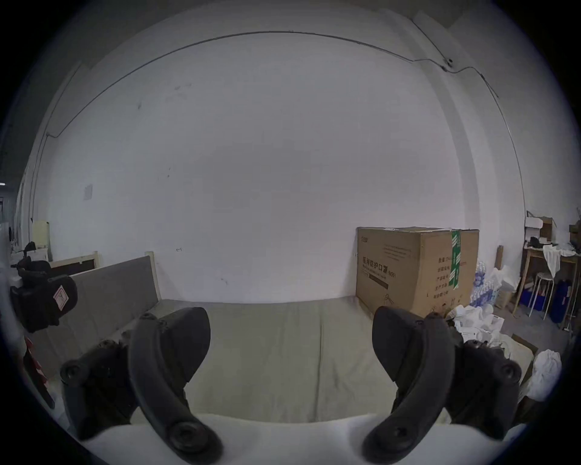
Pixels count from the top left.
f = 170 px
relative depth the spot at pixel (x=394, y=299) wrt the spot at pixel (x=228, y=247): -40 centimetres
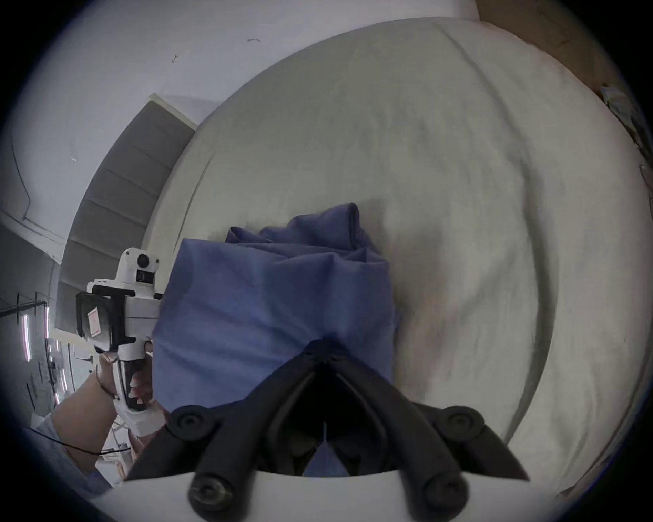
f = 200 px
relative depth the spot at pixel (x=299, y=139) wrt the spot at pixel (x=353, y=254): 8 centimetres
